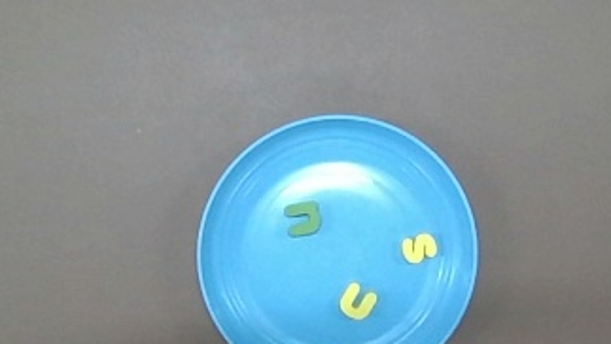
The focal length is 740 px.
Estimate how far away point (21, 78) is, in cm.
52.0
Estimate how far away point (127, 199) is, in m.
0.533
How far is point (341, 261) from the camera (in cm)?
53.5
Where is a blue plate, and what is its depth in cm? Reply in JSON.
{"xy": [337, 244], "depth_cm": 53.3}
